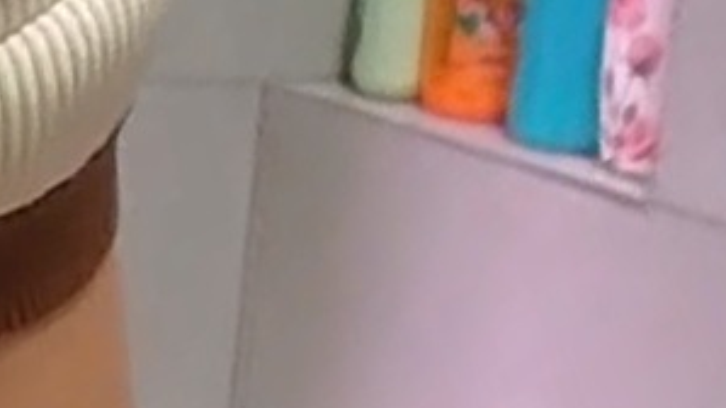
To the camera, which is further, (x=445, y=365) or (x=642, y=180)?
(x=445, y=365)

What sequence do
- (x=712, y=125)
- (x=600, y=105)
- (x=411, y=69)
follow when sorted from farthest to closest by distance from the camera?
(x=411, y=69) > (x=600, y=105) > (x=712, y=125)

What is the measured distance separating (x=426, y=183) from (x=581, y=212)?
168 mm

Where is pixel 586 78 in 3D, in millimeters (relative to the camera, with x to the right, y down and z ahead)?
(138, -77, 1074)

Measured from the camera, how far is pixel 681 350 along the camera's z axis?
97.3cm

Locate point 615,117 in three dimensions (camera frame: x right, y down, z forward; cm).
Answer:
(15.4, -5.3, 105.9)

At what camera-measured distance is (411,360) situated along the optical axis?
1.165m

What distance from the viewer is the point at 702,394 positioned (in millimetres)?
961

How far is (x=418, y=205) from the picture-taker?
119.2 centimetres

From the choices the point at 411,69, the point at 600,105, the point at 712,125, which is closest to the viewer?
the point at 712,125

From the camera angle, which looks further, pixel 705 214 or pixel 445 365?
pixel 445 365

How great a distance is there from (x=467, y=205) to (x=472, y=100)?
0.239ft

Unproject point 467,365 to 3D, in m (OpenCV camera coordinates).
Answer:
(0.067, 0.103, 1.111)

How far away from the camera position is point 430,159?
119.4cm

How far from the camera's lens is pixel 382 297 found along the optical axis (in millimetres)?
1206

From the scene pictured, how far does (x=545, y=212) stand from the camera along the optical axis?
3.533 ft

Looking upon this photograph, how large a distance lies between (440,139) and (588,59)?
157 mm

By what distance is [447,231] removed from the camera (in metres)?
1.161

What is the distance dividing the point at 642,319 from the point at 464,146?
0.743 ft

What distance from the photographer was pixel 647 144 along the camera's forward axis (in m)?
1.021

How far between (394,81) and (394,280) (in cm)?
14.4

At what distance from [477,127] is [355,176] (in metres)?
0.134
